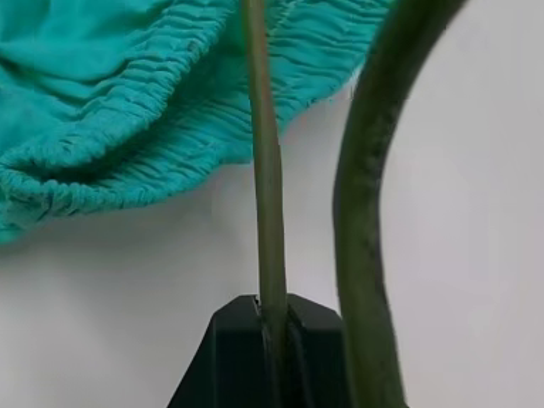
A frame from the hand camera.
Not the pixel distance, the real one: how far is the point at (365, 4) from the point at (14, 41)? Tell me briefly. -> roughly 9 centimeters
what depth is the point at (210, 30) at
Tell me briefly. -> The point at (210, 30) sits about 13 centimeters away.
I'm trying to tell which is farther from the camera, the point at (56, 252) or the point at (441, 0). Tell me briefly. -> The point at (56, 252) lies farther out.
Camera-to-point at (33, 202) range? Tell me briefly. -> 11 centimeters or so.
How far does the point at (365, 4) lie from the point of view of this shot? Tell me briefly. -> Around 15 centimeters.
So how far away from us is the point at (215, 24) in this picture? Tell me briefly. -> Roughly 13 centimeters.
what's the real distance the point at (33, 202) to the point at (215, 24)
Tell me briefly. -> I get 6 centimeters.
